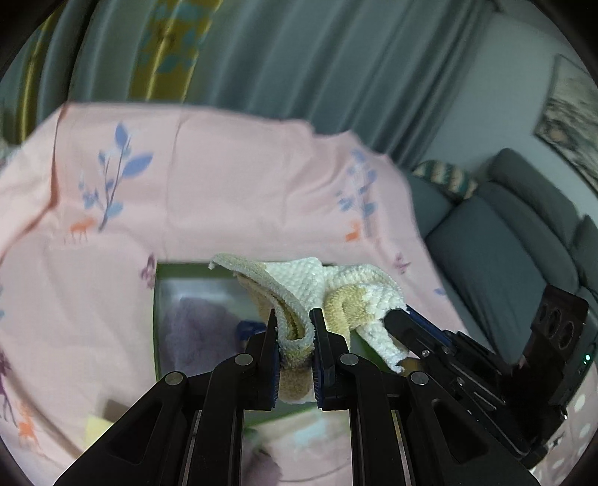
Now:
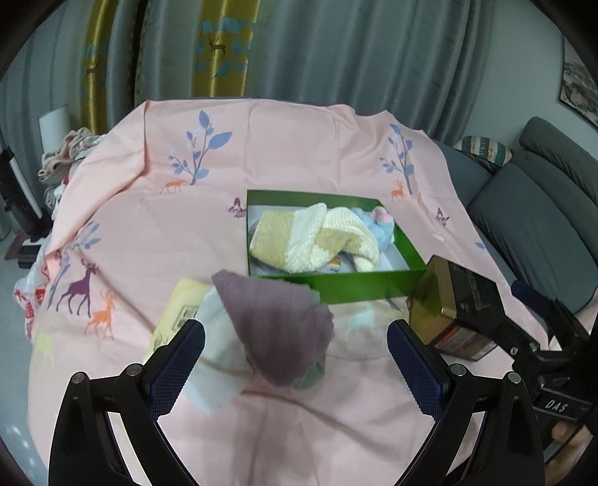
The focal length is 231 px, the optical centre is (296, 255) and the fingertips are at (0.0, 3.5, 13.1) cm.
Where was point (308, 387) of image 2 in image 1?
out of view
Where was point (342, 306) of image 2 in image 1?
[288, 420]
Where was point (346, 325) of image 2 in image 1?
[294, 443]
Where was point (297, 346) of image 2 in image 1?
out of view
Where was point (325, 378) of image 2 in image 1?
out of view
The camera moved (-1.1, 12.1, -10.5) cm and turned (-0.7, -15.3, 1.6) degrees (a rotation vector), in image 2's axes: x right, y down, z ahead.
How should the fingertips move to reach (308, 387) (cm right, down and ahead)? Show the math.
Match in image 1: out of view, so can't triangulate
Depth ~ 23.2 cm
Right of the camera ~ 1.3 cm
Down from the camera ~ 15.1 cm
From the fingertips = (right, down, depth) - fingertips = (1.3, 15.1, 23.2) - (0.0, 3.5, 13.1) = (1.3, 11.6, 10.1) cm
Between the fingers? no
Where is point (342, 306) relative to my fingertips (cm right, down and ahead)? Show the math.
Match in image 1: (288, 420)
Lens distortion: too large to triangulate
Depth ~ 32.9 cm
Right of the camera ~ 6.8 cm
Down from the camera ~ 7.6 cm
From the fingertips = (right, down, depth) - fingertips = (6.8, 7.6, 32.9) - (0.0, 3.5, 13.1) = (6.8, 4.1, 19.8) cm
Between the fingers? no
